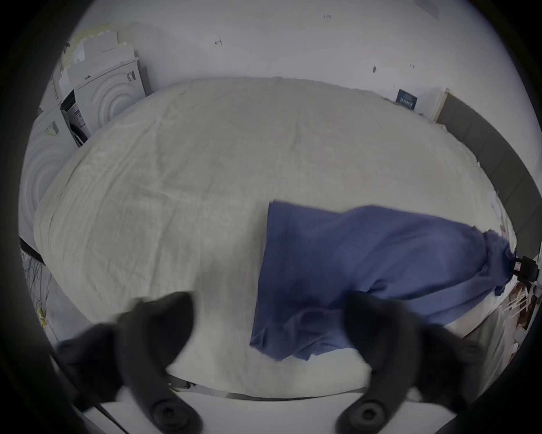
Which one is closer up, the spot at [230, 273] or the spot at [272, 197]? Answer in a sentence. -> In the depth comparison of the spot at [230, 273] and the spot at [272, 197], the closer one is the spot at [230, 273].
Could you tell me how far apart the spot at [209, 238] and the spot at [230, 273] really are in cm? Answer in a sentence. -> The spot at [209, 238] and the spot at [230, 273] are 4.4 cm apart.
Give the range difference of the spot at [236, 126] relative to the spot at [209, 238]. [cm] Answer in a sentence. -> The distance from the camera to the spot at [236, 126] exceeds that to the spot at [209, 238] by 12.7 cm.
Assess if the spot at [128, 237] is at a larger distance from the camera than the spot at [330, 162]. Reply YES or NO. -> NO.
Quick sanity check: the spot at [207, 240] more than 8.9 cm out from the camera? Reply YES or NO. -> YES.
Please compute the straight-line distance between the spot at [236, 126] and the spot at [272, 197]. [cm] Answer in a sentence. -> Going straight from the spot at [236, 126] to the spot at [272, 197] covers 19.5 cm.
